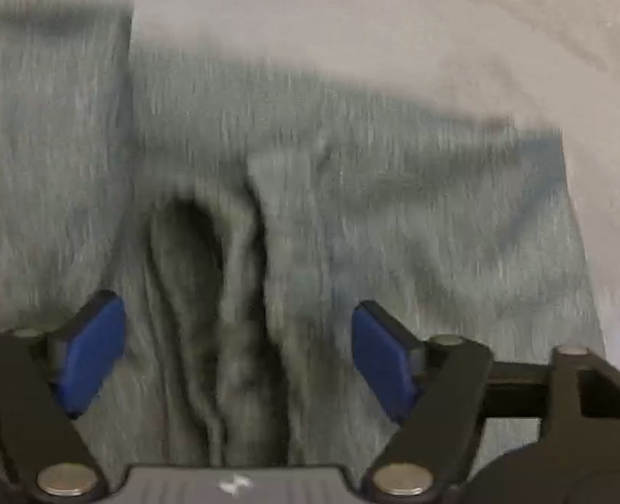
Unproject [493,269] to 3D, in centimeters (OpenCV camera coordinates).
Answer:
(6.6, 0.7, 19.5)

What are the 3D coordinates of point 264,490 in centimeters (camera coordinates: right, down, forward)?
(-0.5, 2.9, 6.4)

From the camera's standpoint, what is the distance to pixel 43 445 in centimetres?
6.6

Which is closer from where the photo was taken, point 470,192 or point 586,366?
point 586,366

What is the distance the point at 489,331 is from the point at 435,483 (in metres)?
0.131

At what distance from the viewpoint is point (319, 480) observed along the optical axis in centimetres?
6.6

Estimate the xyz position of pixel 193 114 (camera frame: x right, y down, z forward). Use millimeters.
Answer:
(-40, -47, 186)

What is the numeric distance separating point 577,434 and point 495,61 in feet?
0.987

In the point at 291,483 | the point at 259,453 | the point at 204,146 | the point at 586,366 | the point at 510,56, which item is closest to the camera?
the point at 291,483

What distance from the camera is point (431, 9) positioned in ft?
1.076

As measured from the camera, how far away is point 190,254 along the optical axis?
0.162 meters

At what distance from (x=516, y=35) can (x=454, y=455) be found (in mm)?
351

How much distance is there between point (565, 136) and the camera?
31.5 centimetres

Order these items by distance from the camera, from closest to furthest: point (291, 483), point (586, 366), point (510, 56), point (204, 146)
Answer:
point (291, 483) → point (586, 366) → point (204, 146) → point (510, 56)

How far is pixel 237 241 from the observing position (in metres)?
0.158

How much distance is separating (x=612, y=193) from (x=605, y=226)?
0.029 m

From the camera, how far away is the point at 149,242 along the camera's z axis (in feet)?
0.531

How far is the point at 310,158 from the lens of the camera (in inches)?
6.99

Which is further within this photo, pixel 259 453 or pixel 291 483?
pixel 259 453

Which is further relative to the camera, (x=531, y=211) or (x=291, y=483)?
(x=531, y=211)

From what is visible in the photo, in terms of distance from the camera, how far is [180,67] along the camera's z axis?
7.74 inches

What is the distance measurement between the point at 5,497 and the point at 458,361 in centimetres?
7.5

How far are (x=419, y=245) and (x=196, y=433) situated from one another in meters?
0.092
